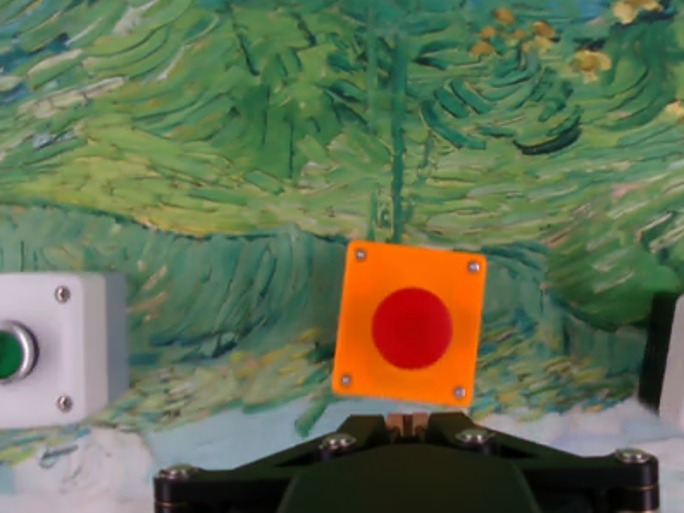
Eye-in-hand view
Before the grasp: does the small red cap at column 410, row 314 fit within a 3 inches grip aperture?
yes
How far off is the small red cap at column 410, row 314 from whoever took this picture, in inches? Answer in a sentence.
From where the picture was taken, the small red cap at column 410, row 314 is about 14.9 inches away.
